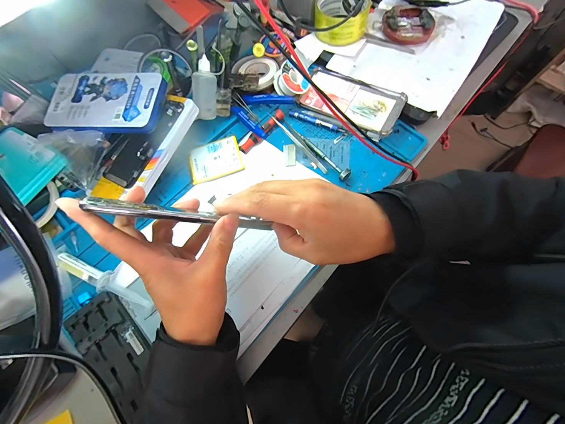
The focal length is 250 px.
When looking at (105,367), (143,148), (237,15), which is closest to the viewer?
(105,367)

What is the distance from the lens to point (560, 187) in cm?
25.7

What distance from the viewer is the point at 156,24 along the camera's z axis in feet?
1.614

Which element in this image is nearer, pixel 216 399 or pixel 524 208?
pixel 216 399

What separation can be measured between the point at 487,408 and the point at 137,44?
26.65 inches

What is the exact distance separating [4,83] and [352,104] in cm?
49.2

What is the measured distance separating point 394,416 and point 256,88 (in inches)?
18.14

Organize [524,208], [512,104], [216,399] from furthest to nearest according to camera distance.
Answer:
[512,104] > [524,208] > [216,399]

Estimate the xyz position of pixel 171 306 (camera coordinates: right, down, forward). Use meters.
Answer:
(-0.091, 0.077, 0.208)

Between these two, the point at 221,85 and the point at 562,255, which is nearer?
the point at 562,255

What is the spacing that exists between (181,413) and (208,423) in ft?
0.083

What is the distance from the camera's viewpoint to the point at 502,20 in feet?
1.498

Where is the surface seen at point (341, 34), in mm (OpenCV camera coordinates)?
(100, -299, 429)

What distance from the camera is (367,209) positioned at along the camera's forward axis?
8.75 inches

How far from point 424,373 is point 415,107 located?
14.43 inches

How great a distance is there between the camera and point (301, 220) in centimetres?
20.0

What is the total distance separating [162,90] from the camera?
36.5 cm

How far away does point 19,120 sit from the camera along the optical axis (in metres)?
0.381

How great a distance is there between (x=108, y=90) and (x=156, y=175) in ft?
0.486

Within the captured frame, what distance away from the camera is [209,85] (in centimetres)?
37.1

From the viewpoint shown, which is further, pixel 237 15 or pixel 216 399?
pixel 237 15

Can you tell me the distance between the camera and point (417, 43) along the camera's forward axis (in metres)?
0.435

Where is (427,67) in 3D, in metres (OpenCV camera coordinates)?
(0.243, -0.241, 0.426)
